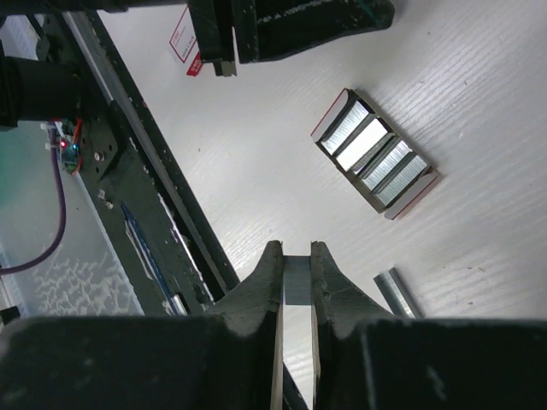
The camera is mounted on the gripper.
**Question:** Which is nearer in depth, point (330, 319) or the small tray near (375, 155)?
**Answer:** Point (330, 319).

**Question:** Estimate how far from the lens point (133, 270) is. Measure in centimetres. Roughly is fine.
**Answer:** About 42 cm.

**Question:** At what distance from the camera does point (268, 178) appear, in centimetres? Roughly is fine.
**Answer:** About 28 cm.

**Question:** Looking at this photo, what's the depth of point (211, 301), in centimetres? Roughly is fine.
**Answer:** About 35 cm.

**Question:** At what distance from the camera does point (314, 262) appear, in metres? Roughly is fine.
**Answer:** About 0.12 m.

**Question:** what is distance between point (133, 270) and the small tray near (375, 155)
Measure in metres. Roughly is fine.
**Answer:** About 0.31 m.

